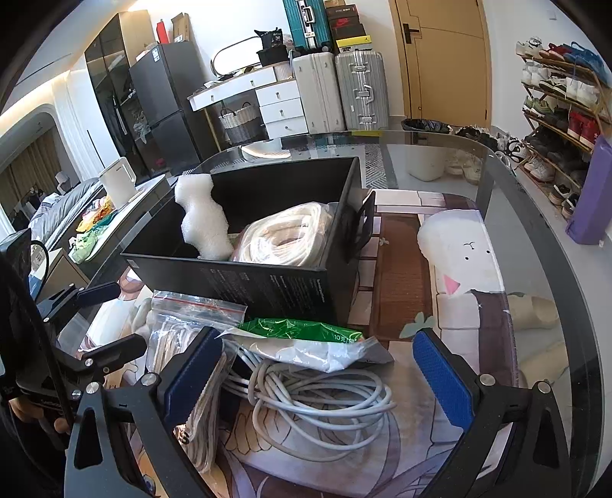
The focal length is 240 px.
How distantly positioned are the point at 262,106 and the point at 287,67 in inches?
15.45

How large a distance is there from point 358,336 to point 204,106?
2282 millimetres

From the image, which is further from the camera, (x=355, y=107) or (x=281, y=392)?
(x=355, y=107)

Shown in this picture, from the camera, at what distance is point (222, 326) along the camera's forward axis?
0.125m

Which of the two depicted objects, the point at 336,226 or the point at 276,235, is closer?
the point at 336,226

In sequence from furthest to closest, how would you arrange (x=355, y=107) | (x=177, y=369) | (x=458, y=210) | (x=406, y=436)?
(x=355, y=107) > (x=458, y=210) > (x=406, y=436) > (x=177, y=369)

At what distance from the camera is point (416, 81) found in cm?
150.3

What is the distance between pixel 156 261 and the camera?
0.424 feet

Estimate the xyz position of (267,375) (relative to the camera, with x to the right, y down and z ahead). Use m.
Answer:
(-0.025, 0.056, 0.108)

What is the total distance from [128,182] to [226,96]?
1.204 meters

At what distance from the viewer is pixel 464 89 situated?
140.9cm

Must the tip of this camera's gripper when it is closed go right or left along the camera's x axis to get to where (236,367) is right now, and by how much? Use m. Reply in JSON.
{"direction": "left", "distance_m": 0.052}

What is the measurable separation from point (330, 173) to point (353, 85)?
5.493ft

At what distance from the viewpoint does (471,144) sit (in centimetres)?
36.7

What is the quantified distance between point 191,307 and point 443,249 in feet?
0.665

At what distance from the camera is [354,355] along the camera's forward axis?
3.21 inches

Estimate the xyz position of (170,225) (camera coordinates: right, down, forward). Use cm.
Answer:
(-14.3, -3.9, 19.2)

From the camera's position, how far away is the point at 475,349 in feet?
0.401

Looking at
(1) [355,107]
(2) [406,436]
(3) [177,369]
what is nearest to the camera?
(3) [177,369]

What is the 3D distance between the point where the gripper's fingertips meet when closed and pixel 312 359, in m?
0.033

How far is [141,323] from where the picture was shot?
0.144 meters

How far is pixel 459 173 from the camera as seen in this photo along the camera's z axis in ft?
0.985

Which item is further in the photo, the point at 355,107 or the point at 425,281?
the point at 355,107

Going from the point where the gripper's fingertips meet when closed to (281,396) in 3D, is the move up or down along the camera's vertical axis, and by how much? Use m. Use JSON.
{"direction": "down", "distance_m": 0.025}

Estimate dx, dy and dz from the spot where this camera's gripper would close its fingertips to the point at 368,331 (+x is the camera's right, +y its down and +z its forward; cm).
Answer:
(3.2, 0.7, 2.1)

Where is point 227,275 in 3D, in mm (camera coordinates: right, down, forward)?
(-46, 5, 115)

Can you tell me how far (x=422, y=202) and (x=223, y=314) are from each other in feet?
0.733
